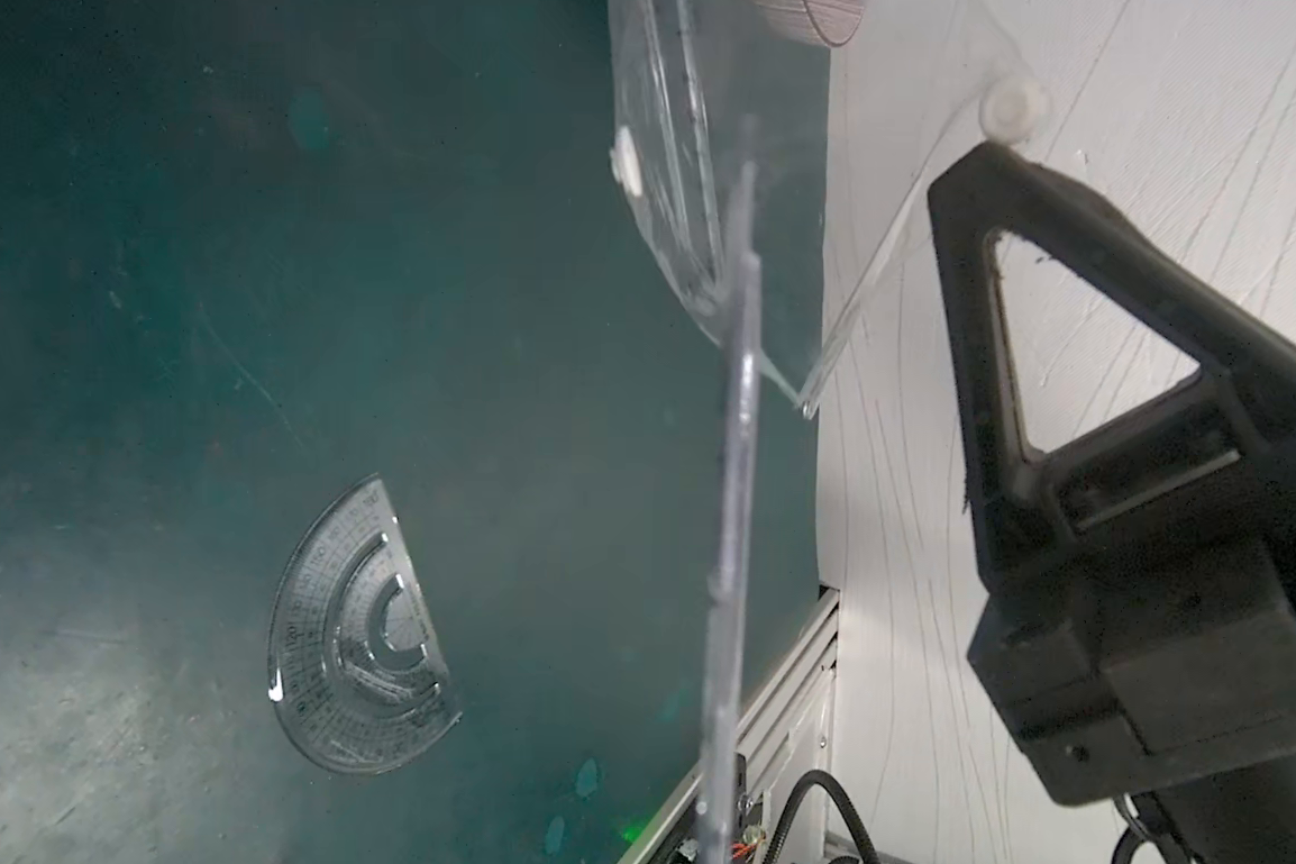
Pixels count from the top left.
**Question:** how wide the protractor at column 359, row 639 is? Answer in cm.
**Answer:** 5.2

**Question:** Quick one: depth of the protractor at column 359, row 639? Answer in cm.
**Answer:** 23.7

